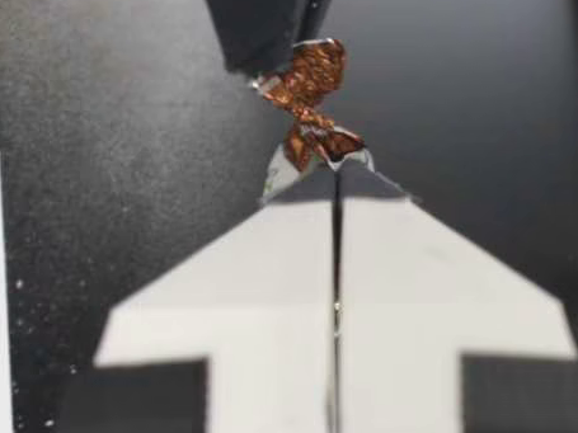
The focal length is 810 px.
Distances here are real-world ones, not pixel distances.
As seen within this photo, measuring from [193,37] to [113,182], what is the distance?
9.8 centimetres

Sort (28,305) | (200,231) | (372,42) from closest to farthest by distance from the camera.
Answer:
(28,305) < (200,231) < (372,42)

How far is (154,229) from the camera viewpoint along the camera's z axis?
15.99 inches

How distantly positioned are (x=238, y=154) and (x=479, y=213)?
0.177 m

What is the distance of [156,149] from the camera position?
417mm

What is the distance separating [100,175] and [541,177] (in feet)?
1.048

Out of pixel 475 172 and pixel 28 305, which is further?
pixel 475 172

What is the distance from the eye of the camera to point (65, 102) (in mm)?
396

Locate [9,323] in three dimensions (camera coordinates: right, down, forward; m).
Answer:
(-0.121, 0.046, 0.359)

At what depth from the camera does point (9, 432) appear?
1.147 ft

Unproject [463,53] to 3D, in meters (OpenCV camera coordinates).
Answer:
(0.119, -0.111, 0.545)

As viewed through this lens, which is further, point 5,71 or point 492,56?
point 492,56

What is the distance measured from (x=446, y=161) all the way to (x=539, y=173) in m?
0.089

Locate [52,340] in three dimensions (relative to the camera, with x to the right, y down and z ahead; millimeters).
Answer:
(-105, 55, 367)

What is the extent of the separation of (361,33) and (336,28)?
1.9 centimetres

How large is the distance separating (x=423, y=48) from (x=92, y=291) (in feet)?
0.885

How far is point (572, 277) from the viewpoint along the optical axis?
0.560 metres

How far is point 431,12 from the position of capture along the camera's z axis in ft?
1.742

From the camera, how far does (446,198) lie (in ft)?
1.686

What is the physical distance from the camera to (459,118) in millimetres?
532

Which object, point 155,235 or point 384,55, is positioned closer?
point 155,235

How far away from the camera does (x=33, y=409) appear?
356 millimetres

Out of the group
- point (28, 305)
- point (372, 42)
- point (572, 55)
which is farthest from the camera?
point (572, 55)
